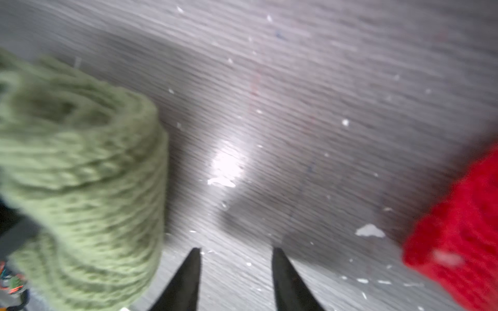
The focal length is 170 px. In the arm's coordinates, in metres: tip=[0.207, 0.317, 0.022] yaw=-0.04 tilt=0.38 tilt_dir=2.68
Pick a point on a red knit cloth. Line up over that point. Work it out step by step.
Red knit cloth: pixel (438, 243)
Spot straight below the gripper: (249, 241)
Gap right in the picture ≈ 0.073 m
Gap up in the picture ≈ 0.031 m
Picture right, in the arm's axes = (cos(yaw), sin(yaw)) = (cos(-0.04), sin(-0.04)) = (0.999, -0.040)
Picture up, in the arm's axes = (-sin(yaw), cos(yaw)) = (0.040, 0.999)
Move = gap right * picture right + gap up * picture up = 0.073 * (0.999, -0.040) + 0.031 * (0.040, 0.999) = (0.074, 0.028) m
New position = tip + move = (0.207, 0.317) + (0.074, 0.028) = (0.281, 0.345) m
Length of the move = sqrt(0.074^2 + 0.028^2) = 0.079 m
Lined up to begin with (within 0.02 m)? 0.079 >= 0.02, so no
